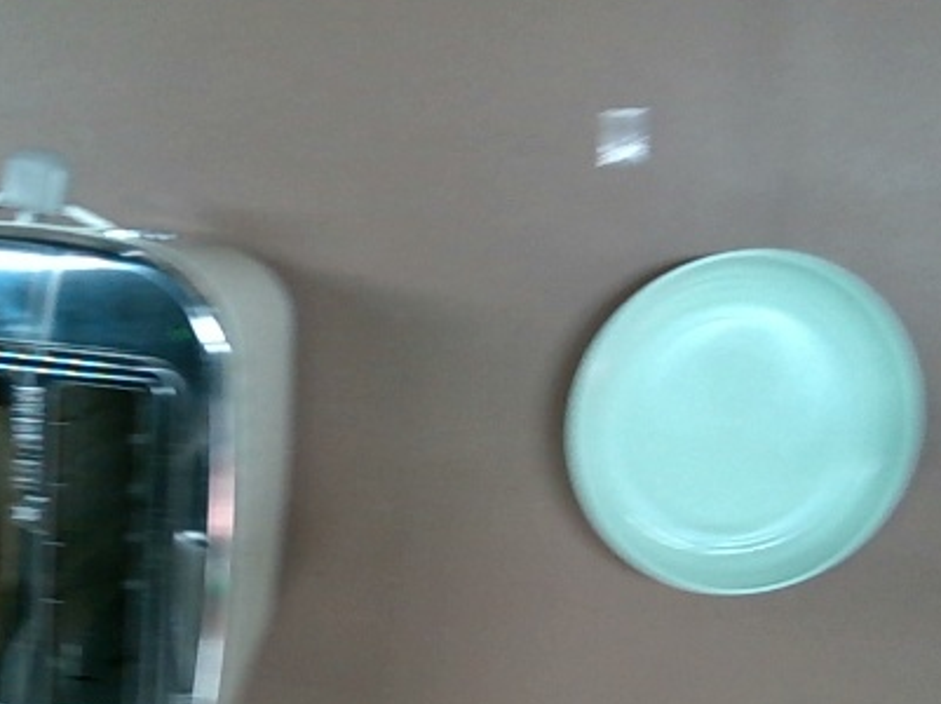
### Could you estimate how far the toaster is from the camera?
Roughly 33.4 centimeters

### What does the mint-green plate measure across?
Roughly 20.6 centimeters

